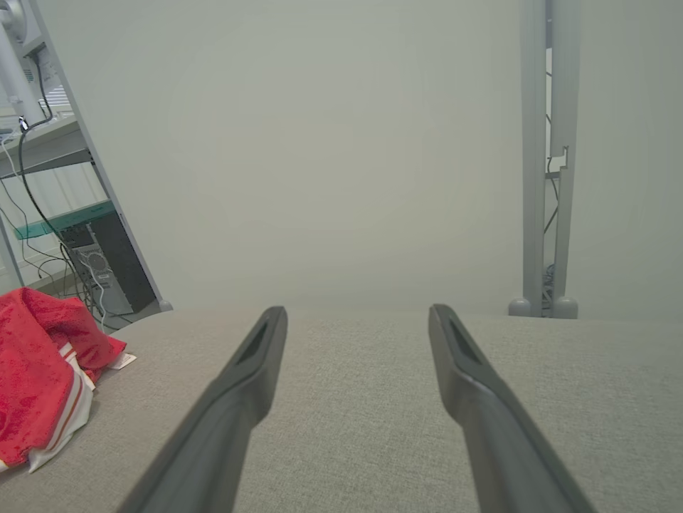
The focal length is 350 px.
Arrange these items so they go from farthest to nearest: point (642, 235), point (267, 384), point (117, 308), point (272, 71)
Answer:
1. point (117, 308)
2. point (272, 71)
3. point (642, 235)
4. point (267, 384)

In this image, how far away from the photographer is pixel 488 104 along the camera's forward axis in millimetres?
524

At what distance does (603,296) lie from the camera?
0.571 m

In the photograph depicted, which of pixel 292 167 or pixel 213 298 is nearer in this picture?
pixel 292 167

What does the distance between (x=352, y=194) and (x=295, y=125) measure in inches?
6.54

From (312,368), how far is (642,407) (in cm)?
26.0

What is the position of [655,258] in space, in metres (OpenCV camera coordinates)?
(0.483, 0.004, 0.516)

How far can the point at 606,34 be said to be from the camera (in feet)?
1.441

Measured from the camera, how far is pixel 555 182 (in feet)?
1.763

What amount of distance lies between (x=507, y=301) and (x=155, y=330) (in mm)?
590

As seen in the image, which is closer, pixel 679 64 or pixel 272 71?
pixel 679 64

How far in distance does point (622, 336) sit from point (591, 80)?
1.189 ft

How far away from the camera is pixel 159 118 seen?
2.517 feet

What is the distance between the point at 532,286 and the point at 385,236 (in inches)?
10.86

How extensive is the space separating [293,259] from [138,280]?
1071 mm

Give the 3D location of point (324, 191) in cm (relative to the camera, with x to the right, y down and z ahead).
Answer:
(-3.4, -12.6, 68.8)

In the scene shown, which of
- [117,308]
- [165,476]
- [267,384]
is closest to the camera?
[165,476]

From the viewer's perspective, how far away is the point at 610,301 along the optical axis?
568 mm

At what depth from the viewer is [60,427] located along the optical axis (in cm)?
31.0

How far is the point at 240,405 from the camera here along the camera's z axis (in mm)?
74

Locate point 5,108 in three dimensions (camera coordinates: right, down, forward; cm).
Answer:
(-163.3, -71.8, 167.6)

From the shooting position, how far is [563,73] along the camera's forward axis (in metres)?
0.477

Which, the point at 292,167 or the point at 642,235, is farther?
the point at 292,167
